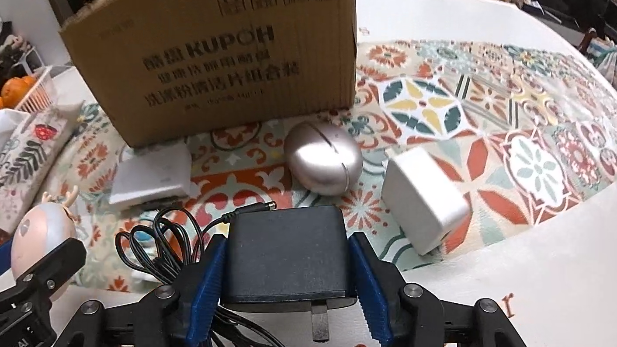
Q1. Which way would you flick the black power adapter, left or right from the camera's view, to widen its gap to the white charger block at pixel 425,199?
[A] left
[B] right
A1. A

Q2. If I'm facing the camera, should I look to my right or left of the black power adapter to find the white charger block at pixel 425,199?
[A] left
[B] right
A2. A

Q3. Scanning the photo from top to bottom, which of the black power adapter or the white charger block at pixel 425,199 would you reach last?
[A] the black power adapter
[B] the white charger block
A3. A

